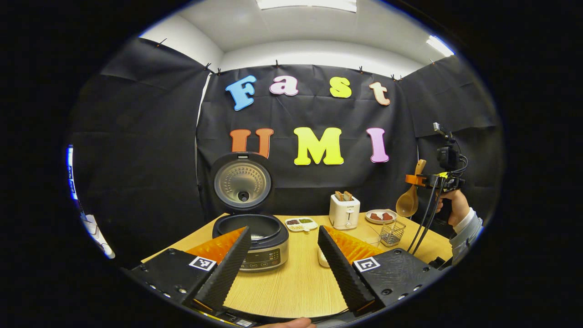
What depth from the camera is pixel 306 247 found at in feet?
1.521

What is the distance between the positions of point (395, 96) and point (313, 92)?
703 mm

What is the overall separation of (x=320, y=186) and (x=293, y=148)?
330mm

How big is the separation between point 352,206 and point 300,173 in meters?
0.432

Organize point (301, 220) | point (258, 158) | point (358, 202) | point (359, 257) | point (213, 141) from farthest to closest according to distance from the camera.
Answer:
point (213, 141) > point (301, 220) > point (358, 202) > point (258, 158) > point (359, 257)

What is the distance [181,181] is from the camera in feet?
2.453

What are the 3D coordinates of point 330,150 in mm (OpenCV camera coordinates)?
(260, -116, 920)

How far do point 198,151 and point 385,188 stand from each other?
1363mm

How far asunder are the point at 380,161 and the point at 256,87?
1.089m

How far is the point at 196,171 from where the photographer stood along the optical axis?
892 mm

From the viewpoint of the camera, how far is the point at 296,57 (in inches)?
38.55

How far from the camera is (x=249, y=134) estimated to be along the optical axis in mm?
938

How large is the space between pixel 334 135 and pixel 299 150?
0.270 metres

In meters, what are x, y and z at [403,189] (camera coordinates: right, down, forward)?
(0.799, 0.186, 0.792)

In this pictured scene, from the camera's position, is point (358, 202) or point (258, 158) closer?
point (258, 158)

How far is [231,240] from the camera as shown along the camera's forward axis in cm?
10.8

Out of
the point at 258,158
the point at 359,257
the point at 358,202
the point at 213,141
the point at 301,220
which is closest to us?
the point at 359,257

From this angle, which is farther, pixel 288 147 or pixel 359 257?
pixel 288 147

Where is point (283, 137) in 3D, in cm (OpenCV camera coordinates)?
(-4.7, -21.1, 93.6)

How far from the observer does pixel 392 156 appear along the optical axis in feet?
2.764

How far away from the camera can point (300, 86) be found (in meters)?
0.943

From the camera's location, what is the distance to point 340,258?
80 mm

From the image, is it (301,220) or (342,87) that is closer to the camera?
(301,220)
